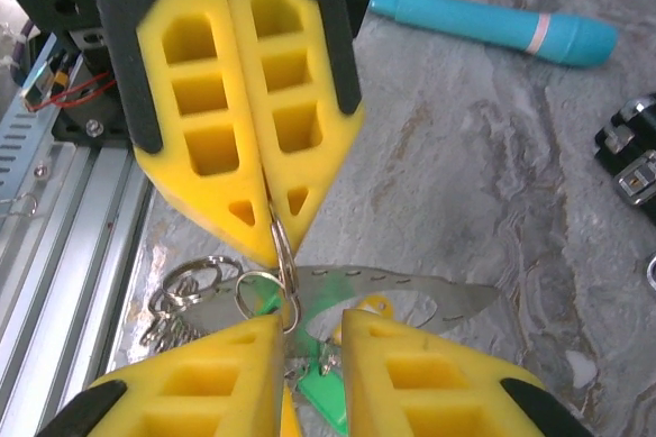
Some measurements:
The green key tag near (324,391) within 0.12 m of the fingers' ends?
no
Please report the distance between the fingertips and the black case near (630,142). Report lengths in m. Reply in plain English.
approx 0.335 m
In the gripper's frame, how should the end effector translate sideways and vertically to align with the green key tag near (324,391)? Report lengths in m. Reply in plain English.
Go 0.008 m to the right and 0.153 m down.
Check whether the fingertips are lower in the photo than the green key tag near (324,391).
No.
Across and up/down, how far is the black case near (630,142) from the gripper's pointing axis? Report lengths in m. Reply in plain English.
Aligning the claw with the black case near (630,142) in the end effector's frame takes 0.239 m to the right and 0.049 m down.
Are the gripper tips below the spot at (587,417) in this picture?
No.
